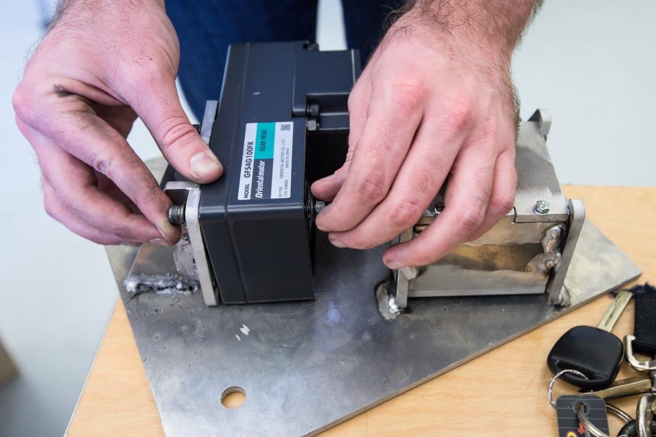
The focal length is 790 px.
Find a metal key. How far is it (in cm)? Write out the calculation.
Location: (591, 349)
Opposite edges: (567, 381), (632, 294)
Size in pixels = sqrt((632 - 567)^2 + (381 - 294)^2) = 109 px
Physical size: about 6.3 cm
Depth = focal length * physical size / size in pixels = 790 * 6.3 / 109 = 45.7 cm
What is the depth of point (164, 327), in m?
0.506
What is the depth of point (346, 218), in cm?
43.5
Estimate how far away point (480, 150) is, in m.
0.426
